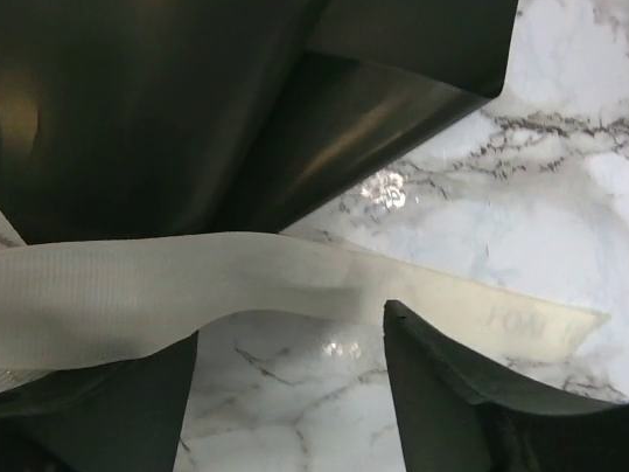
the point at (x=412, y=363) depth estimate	109 millimeters.
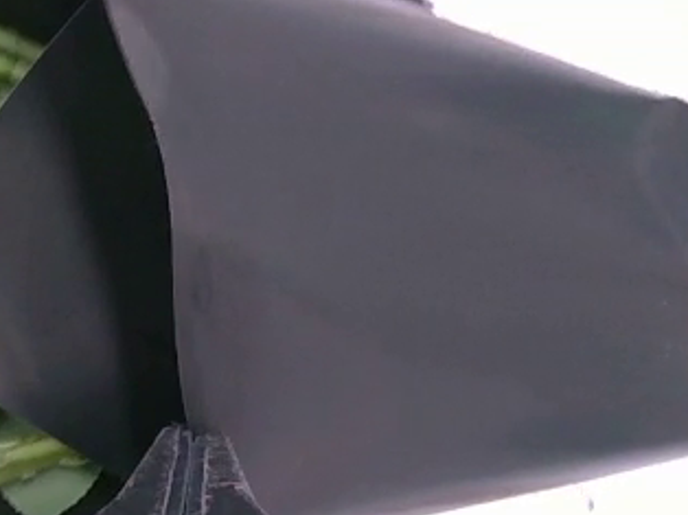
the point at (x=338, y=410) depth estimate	179 millimeters.
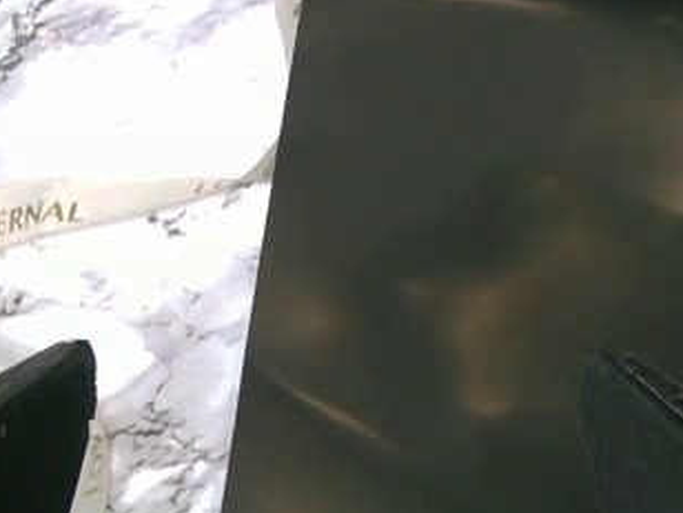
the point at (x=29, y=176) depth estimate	348 millimeters.
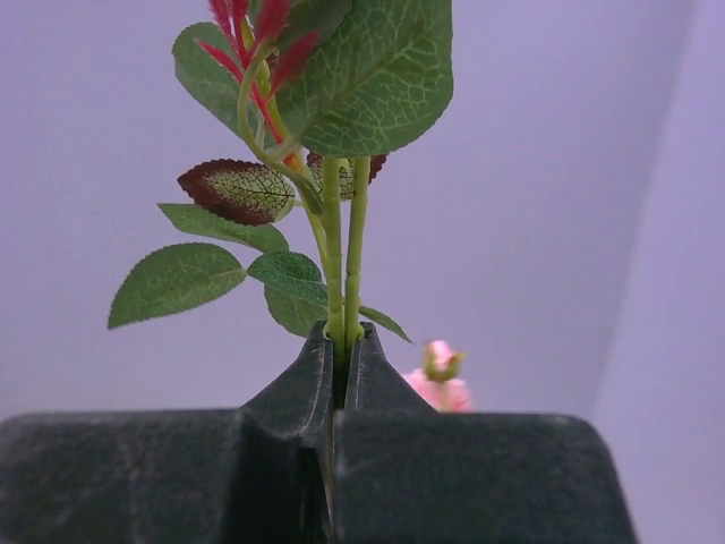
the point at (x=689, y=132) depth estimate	508 millimeters.
